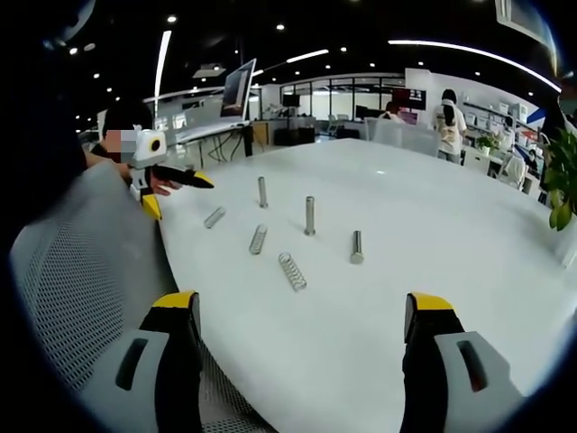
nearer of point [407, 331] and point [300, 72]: Point [407, 331]
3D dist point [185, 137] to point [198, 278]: 0.5 metres
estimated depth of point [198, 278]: 0.2 metres
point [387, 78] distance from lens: 3.8 metres
